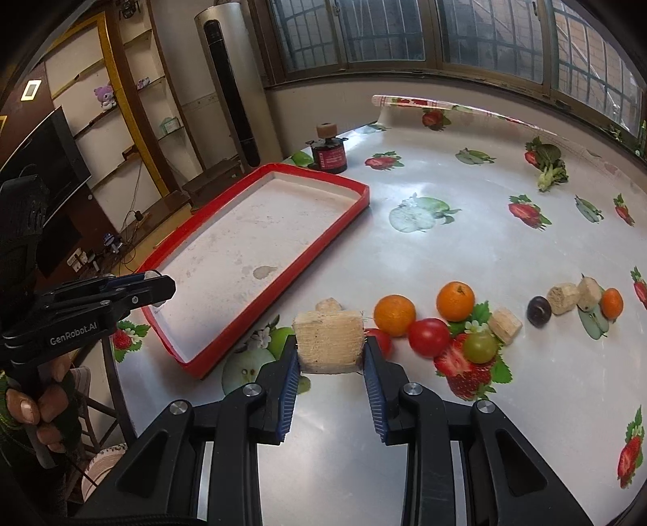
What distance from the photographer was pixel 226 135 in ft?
5.95

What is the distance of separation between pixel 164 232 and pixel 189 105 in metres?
1.10

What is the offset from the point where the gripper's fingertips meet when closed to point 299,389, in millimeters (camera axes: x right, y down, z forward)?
(-26, 52, 57)

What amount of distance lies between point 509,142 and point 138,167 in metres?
2.25

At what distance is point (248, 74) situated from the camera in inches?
51.66

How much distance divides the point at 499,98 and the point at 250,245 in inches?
51.36

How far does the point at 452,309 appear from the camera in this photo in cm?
18.6

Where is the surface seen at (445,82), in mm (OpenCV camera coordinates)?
(591, -1001, 872)

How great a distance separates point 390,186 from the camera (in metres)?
0.35

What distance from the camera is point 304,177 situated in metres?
0.37

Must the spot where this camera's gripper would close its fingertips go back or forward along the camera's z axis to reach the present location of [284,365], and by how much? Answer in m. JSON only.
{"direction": "back", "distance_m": 0.036}

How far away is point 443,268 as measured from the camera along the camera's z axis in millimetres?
238

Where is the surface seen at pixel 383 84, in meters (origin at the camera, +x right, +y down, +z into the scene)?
(0.315, -1.134, 1.106)

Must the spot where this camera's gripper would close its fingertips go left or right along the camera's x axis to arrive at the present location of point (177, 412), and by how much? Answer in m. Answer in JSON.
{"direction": "left", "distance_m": 0.049}

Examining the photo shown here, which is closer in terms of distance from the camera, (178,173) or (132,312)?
(132,312)

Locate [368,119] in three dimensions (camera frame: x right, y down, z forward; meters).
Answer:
(0.248, -1.031, 1.370)

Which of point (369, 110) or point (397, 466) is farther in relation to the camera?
point (369, 110)

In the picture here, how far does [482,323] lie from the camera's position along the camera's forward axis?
0.627 feet

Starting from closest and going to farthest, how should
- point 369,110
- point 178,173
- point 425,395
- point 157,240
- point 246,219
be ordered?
point 425,395 → point 246,219 → point 369,110 → point 157,240 → point 178,173

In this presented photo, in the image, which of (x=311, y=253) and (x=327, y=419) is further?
(x=311, y=253)

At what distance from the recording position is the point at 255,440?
0.06 m

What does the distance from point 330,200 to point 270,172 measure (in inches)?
5.70

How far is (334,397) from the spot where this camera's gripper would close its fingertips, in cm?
7.3

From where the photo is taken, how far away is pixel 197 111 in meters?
1.52

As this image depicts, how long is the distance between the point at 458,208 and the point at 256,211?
29.1cm

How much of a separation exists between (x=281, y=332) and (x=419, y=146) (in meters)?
0.46

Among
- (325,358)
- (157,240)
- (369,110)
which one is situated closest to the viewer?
(325,358)
